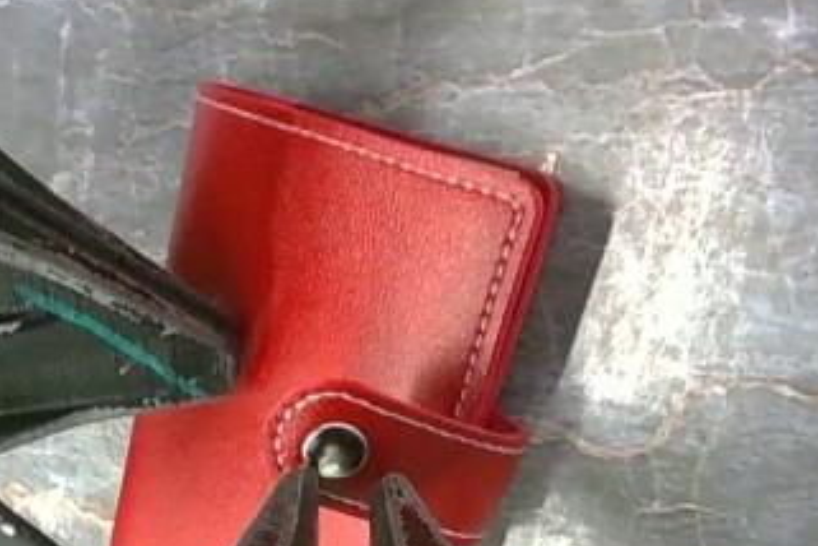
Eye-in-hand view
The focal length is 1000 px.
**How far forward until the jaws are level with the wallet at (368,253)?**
0.042 metres

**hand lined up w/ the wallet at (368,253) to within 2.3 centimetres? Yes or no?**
yes

